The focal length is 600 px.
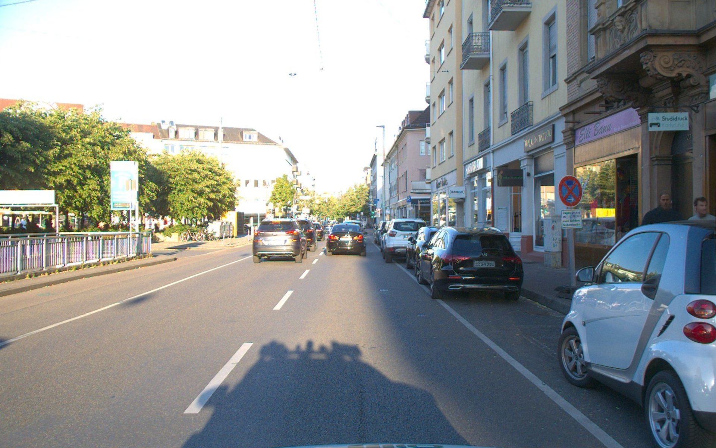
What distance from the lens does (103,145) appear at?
37.0 metres

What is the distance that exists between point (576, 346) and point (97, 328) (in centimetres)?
683

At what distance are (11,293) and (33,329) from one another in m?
5.79

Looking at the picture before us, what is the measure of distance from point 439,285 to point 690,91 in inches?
229

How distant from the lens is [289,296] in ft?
42.1

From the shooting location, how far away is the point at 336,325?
30.1 ft

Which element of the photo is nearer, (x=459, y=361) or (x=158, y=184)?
(x=459, y=361)

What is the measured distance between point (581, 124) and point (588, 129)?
15.3 inches

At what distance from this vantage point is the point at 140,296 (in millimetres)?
12992

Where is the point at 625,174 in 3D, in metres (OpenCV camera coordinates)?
(6.79, -1.12, 15.64)

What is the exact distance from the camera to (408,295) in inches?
510

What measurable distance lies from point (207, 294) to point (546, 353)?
26.8 ft

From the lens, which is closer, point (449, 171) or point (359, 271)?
point (359, 271)

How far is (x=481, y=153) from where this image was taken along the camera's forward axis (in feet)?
94.5

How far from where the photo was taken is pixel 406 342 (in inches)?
312

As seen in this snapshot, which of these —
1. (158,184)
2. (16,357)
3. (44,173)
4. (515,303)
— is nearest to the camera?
(16,357)

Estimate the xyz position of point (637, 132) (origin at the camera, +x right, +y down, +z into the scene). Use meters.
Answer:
(6.03, -1.85, 13.29)

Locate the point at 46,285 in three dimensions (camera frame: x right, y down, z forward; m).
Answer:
(-8.26, 1.61, 15.66)

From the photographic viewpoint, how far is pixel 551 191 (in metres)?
25.6

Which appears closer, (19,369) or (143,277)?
(19,369)

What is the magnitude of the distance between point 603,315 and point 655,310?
0.92 metres

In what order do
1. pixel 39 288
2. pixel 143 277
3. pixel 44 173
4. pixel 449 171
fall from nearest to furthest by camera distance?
1. pixel 39 288
2. pixel 143 277
3. pixel 44 173
4. pixel 449 171

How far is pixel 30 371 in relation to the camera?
636 cm
